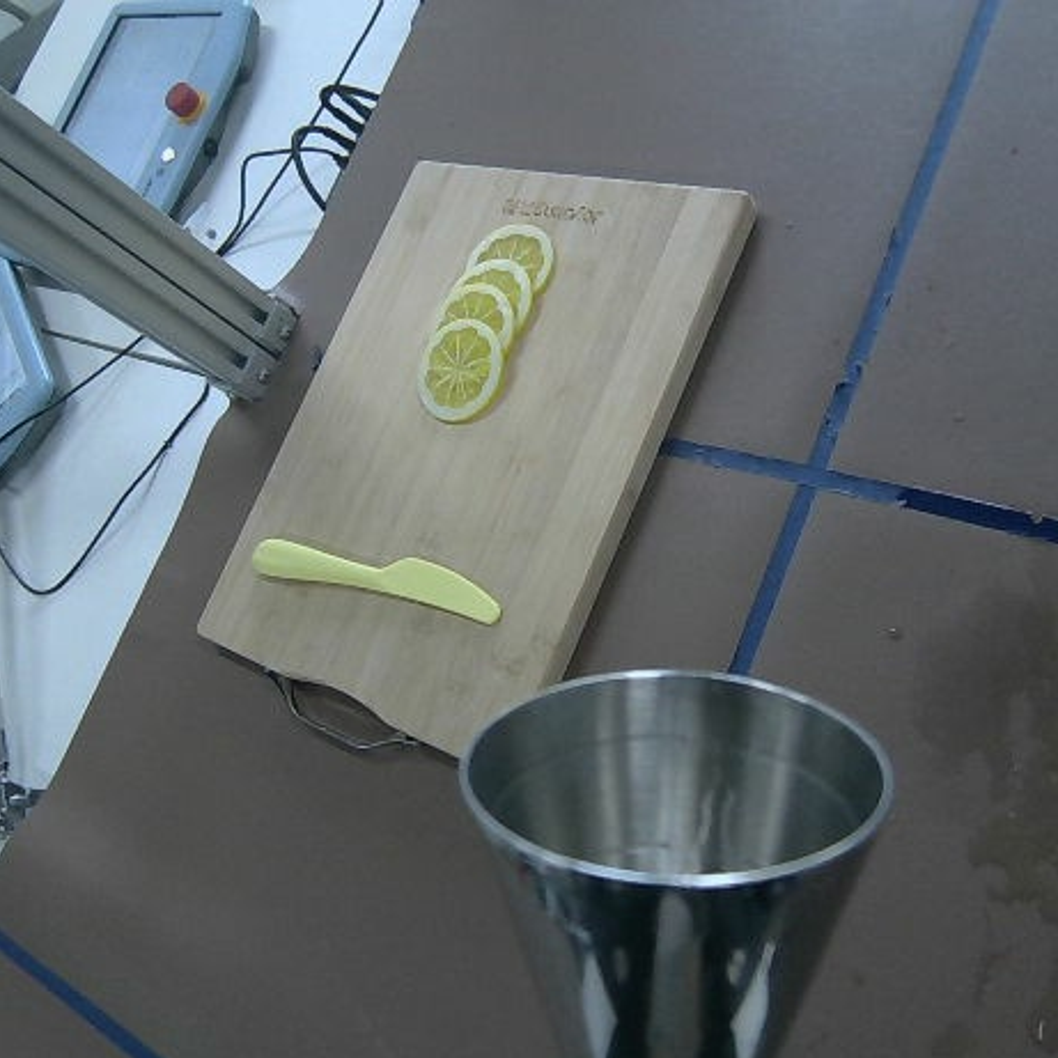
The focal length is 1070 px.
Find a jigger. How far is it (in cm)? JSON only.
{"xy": [724, 900], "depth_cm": 16.0}
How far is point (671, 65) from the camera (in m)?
0.64
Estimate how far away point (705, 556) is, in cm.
52.6
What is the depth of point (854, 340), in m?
0.53
